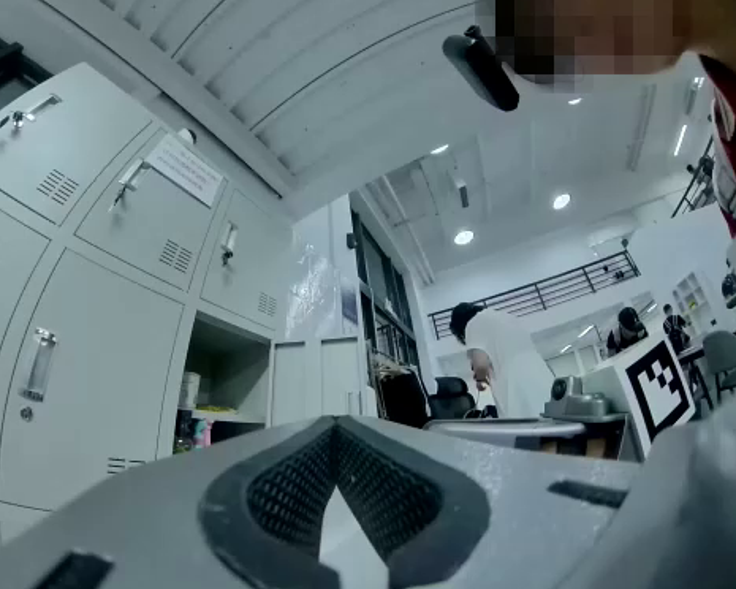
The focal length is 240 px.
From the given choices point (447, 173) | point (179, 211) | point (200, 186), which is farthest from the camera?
point (447, 173)

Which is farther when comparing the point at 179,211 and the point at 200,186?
the point at 200,186

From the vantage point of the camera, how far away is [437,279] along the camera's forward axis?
6756mm

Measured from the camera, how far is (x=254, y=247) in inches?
26.80

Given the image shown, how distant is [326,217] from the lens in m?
2.389

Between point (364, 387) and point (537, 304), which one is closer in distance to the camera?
point (364, 387)

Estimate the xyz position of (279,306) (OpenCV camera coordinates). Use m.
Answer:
(-0.277, 0.037, 0.713)

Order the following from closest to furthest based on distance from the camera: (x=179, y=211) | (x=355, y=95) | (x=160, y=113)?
(x=179, y=211)
(x=160, y=113)
(x=355, y=95)

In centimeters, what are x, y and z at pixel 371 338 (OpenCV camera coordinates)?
(5.2, 61.4, 334.4)

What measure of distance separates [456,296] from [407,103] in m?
5.429

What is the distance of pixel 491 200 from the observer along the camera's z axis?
5.068m

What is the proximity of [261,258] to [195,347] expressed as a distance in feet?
1.440

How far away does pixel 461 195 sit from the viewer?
458.8 centimetres

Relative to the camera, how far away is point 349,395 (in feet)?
1.894

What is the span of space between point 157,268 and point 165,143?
1.235ft

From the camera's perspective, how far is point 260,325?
61.8cm

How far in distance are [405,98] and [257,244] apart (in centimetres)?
147.8

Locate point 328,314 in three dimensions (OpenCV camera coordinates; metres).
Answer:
(-0.190, 0.096, 1.141)

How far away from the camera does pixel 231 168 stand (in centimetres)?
130.9

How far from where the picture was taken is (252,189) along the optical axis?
1457 millimetres

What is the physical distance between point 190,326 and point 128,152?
17.71 inches

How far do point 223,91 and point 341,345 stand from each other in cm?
174.2

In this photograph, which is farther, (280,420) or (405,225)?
(405,225)
